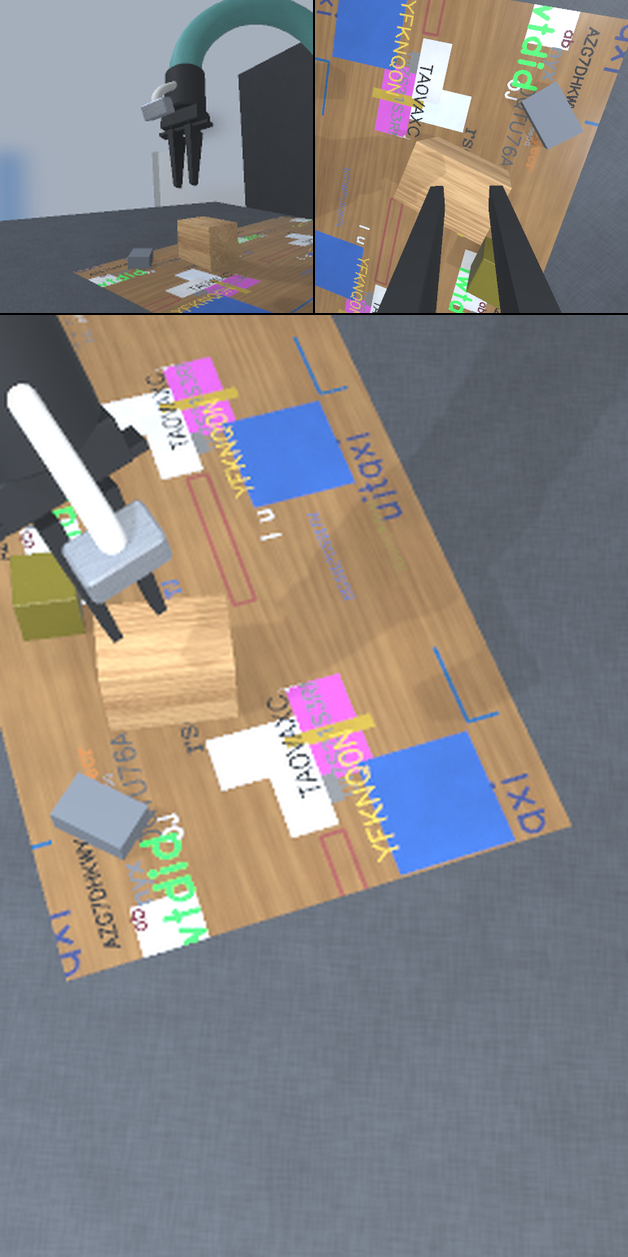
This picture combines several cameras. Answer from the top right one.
The straight-line distance between the gripper tips and the cube at pixel [483, 276] is 12.6 cm.
Along the tool axis, the block at pixel [457, 182] sits beyond the tool tip by 5.1 cm.
Taken left-right from the claw, the block at pixel [457, 182] is located 0.6 cm left.
